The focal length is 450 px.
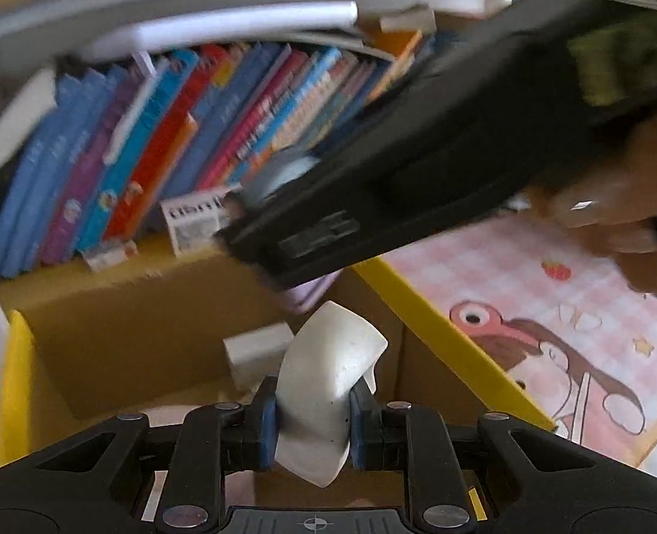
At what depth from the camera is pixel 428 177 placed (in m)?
0.079

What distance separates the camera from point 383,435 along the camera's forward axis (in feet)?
0.314

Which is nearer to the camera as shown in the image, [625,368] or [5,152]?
[5,152]

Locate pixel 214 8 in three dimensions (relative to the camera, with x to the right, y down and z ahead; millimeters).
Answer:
(-147, -342, 504)

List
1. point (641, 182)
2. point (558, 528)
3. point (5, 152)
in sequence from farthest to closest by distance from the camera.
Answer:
point (5, 152) → point (641, 182) → point (558, 528)

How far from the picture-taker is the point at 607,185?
0.083m

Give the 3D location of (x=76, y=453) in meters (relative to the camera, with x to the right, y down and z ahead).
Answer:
(-0.052, 0.038, 0.076)

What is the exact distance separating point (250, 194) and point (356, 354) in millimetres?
75

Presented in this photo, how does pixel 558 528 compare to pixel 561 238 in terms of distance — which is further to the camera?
pixel 561 238

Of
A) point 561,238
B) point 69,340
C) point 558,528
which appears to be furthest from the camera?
point 561,238

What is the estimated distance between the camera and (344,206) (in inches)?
3.49

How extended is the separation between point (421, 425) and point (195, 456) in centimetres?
4.7

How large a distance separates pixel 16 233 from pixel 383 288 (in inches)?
14.72

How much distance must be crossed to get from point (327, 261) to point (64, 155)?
38.9cm

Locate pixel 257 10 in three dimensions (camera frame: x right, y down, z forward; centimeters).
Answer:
(-5.2, -19.4, 29.4)

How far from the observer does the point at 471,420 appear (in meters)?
0.217

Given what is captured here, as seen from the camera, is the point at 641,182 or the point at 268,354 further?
the point at 268,354

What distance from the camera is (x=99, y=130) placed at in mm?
378

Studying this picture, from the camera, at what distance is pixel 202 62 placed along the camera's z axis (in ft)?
1.292

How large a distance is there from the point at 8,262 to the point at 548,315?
558 mm

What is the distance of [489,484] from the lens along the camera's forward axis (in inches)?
3.13

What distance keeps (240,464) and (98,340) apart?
22.9 cm

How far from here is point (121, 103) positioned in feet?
1.234
